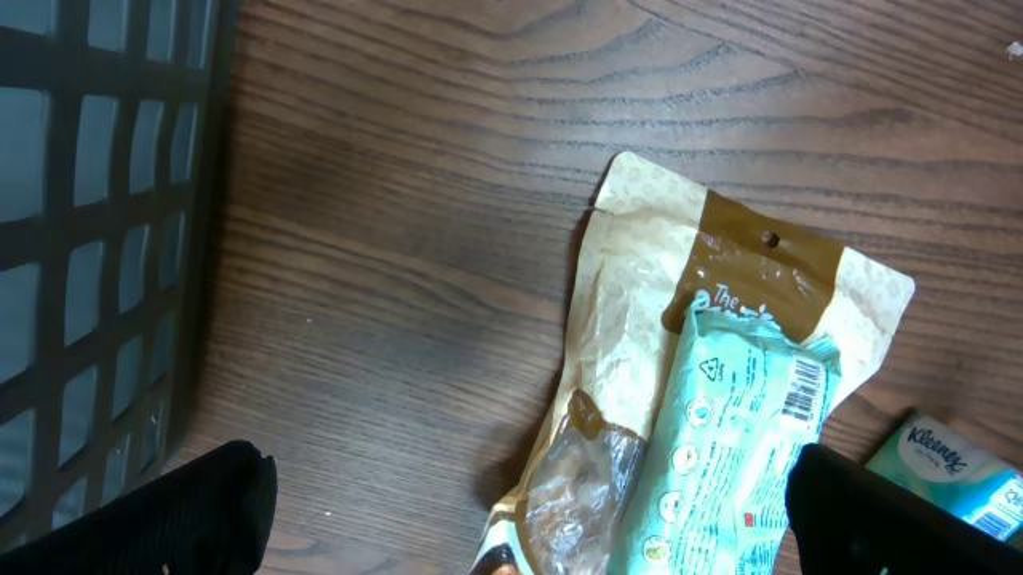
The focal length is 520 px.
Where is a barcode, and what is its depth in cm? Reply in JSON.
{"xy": [808, 374], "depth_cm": 21.4}
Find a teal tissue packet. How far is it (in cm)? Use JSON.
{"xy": [752, 384], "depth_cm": 20.5}
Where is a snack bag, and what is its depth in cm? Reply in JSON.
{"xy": [683, 249], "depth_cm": 21.4}
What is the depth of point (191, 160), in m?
0.173
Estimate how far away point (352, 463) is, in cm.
25.8
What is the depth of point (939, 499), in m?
0.220
